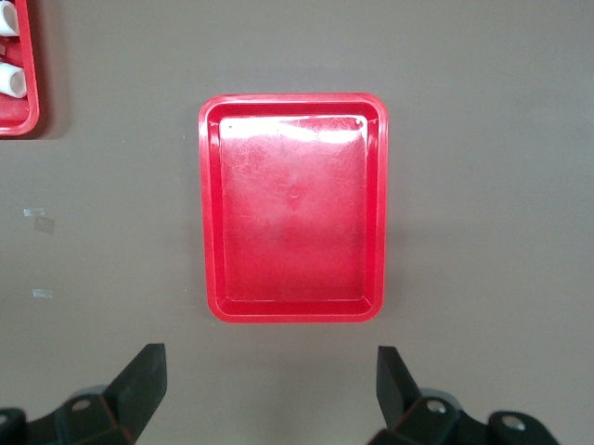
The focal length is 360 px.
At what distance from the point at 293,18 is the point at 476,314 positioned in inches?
20.77

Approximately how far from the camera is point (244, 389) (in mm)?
593

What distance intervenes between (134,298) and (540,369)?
0.669 metres

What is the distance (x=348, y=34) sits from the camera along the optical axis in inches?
19.95

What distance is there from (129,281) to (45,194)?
0.184 metres

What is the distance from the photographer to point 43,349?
0.587 metres

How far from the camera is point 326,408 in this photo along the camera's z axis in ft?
1.958

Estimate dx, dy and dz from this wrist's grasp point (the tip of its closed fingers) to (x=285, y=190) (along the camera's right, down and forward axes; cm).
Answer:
(-1.0, -11.0, 37.6)

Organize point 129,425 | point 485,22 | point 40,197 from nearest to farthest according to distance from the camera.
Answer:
point 129,425 < point 485,22 < point 40,197

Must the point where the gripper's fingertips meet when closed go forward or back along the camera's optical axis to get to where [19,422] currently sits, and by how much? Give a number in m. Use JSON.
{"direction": "back", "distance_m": 0.057}

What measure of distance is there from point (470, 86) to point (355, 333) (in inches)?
16.14

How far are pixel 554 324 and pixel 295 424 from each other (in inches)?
17.79

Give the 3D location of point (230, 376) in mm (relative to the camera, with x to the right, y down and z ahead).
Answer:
(-113, 253, 590)

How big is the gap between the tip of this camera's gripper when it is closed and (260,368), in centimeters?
46.2

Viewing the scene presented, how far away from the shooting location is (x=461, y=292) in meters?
0.563

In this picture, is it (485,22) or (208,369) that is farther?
(208,369)

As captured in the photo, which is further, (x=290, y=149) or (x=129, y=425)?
(x=290, y=149)

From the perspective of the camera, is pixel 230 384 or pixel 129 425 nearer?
pixel 129 425

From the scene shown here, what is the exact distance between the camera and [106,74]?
519mm

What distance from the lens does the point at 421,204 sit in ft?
1.778

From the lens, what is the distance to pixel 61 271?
56.6 centimetres

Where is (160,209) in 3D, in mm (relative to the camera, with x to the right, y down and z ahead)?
(-213, -23, 549)

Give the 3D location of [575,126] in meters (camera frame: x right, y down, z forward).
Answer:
(0.405, -0.143, 0.522)

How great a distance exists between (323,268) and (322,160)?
16.4 centimetres

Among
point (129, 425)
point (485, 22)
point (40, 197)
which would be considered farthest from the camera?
point (40, 197)

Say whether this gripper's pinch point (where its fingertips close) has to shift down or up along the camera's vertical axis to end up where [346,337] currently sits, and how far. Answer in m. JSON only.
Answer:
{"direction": "down", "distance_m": 0.124}

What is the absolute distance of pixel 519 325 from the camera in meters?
0.570
